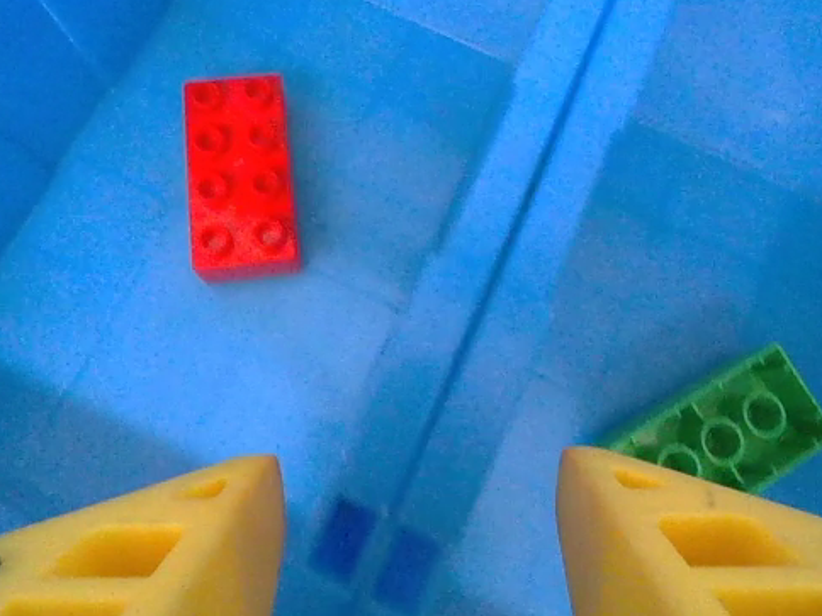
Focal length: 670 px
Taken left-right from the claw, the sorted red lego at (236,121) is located 2.3 inches left.
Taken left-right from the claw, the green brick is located 3.9 inches right.
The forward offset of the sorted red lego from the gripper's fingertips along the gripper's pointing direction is 5.4 inches.
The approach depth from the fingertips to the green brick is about 3.3 inches.
